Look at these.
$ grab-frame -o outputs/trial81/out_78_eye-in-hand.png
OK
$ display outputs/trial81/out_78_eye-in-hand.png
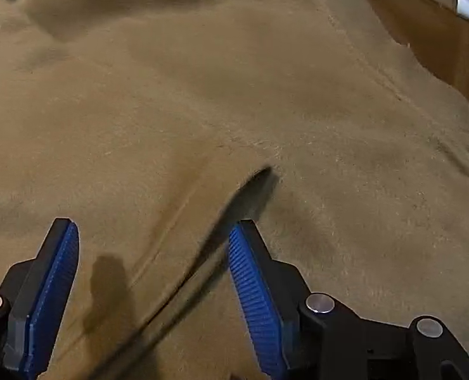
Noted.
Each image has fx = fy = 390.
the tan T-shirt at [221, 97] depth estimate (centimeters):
16.4
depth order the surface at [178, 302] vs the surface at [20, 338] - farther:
surface at [178, 302]
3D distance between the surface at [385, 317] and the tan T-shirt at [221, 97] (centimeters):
10.9
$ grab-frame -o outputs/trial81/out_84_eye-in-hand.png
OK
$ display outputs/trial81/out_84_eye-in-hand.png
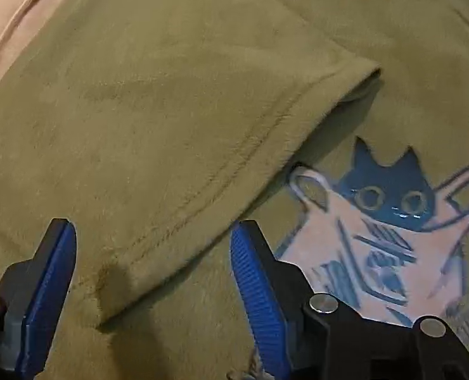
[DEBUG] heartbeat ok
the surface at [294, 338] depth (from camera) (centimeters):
8.2
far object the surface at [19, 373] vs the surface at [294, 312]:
surface at [294, 312]
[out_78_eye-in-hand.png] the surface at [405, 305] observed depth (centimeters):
13.7
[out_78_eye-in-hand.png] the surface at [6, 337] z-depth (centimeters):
6.6
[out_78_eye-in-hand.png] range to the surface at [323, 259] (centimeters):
14.0
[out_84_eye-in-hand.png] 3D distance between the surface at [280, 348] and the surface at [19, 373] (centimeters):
5.3
